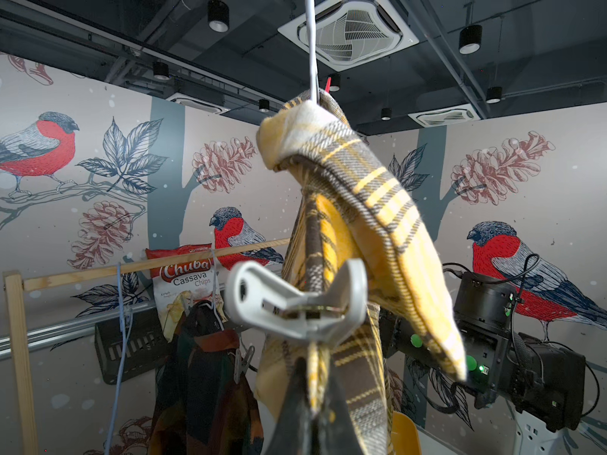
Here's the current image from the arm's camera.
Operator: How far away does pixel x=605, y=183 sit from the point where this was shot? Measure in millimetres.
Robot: 583mm
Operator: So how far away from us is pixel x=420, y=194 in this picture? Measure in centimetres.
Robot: 86.9cm
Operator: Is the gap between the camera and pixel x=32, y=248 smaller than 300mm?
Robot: no
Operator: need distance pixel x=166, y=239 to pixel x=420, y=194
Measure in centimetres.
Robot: 81.7cm
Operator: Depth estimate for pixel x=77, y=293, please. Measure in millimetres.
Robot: 614mm
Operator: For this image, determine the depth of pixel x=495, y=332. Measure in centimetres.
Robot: 28.5cm
